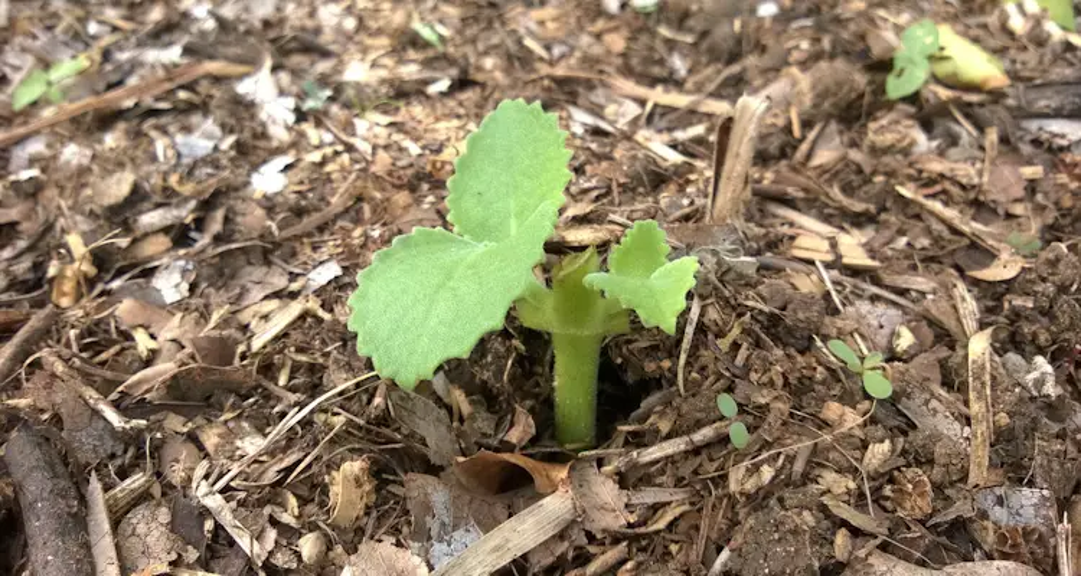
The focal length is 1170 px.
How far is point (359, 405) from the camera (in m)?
0.242
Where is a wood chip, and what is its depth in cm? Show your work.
Position in the image: (980, 408)
Edge pixels: (979, 486), (980, 331)
Span in pixels = √((980 − 979)² + (486 − 331)²) = 155 px
True span ≈ 3.1 cm
Distance from the camera = focal length × true span ÷ span in pixels = 1170 × 3.1 ÷ 155 = 23.4 cm
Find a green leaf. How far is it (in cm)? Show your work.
Position in the image: (441, 295)
Edge pixels: (356, 347), (555, 219)
Span in pixels = √((555 − 356)² + (347 − 219)²) = 237 px
True span ≈ 4.2 cm
Distance from the camera = focal length × true span ÷ span in pixels = 1170 × 4.2 ÷ 237 = 20.7 cm
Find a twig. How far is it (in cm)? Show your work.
Position in the image: (652, 94)
Edge pixels: (542, 74), (731, 111)
Span in pixels = √((731 − 542)² + (111 − 74)²) = 193 px
True span ≈ 5.3 cm
Distance from the camera = focal length × true span ÷ span in pixels = 1170 × 5.3 ÷ 193 = 32.1 cm
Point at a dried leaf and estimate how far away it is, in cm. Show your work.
Position in the image: (509, 473)
Edge pixels: (454, 470), (567, 475)
Span in pixels = √((567 − 454)² + (475 − 470)²) = 113 px
True span ≈ 2.2 cm
Distance from the camera = focal length × true span ÷ span in pixels = 1170 × 2.2 ÷ 113 = 22.8 cm
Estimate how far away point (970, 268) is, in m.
0.265
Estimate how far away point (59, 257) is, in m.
0.278
